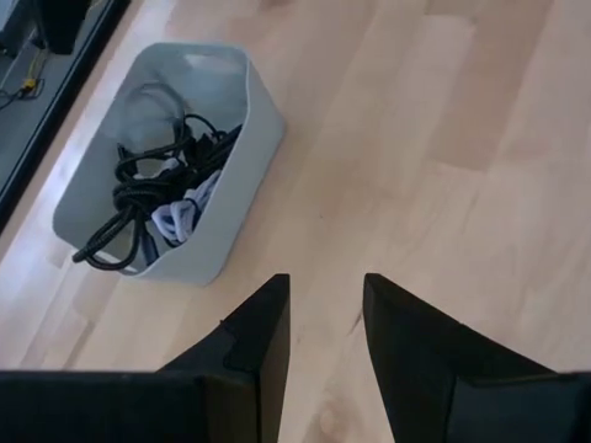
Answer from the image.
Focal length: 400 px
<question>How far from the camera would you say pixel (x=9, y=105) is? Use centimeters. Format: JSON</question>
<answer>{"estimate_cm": 218.5}</answer>
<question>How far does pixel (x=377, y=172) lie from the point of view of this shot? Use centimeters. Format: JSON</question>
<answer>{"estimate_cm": 32.2}</answer>
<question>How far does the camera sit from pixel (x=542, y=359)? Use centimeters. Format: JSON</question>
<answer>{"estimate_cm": 23.8}</answer>
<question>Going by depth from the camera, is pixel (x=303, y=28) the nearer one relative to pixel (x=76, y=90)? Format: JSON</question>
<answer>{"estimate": true}</answer>
